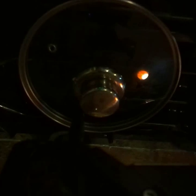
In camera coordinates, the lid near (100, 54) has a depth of 23.0cm.
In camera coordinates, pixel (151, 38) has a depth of 21.2cm.
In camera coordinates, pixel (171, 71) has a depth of 23.6cm.
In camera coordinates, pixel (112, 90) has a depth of 21.2cm.
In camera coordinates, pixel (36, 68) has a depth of 24.4cm.
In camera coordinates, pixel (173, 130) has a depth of 33.0cm.
